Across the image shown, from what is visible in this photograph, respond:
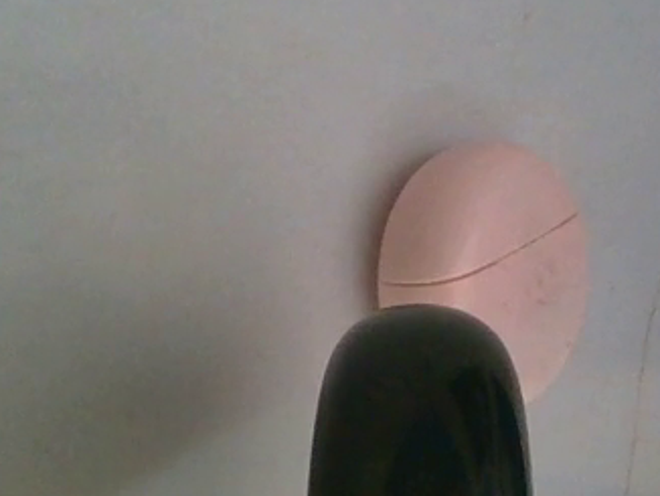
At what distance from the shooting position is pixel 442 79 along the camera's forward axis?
0.153 m

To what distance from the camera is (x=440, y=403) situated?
0.220 ft

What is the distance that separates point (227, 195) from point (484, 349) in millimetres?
57

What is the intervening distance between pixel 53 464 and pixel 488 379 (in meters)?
0.060

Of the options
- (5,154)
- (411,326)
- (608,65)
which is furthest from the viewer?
(608,65)

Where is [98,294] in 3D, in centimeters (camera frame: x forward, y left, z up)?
(10.6, 3.0, -0.6)

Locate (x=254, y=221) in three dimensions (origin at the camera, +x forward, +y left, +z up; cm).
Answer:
(12.3, 1.1, 0.4)

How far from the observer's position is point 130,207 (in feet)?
0.359

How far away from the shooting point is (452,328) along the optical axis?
0.075m

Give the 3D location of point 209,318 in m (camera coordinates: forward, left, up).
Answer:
(0.118, 0.017, -0.010)

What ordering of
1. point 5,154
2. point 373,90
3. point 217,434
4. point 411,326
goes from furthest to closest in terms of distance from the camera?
point 373,90 > point 217,434 > point 5,154 > point 411,326

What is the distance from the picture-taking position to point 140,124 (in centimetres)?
11.0

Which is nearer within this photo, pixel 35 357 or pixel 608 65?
pixel 35 357

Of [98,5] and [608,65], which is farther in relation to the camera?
[608,65]

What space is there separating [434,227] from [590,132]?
8.1cm

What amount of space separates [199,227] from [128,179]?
0.012 meters

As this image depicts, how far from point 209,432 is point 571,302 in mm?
74

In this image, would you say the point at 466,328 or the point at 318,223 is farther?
the point at 318,223

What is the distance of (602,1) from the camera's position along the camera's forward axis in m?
0.194

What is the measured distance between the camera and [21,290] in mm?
100

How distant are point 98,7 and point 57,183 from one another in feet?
0.076

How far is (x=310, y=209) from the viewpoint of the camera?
13.1 cm

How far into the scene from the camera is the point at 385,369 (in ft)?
0.230
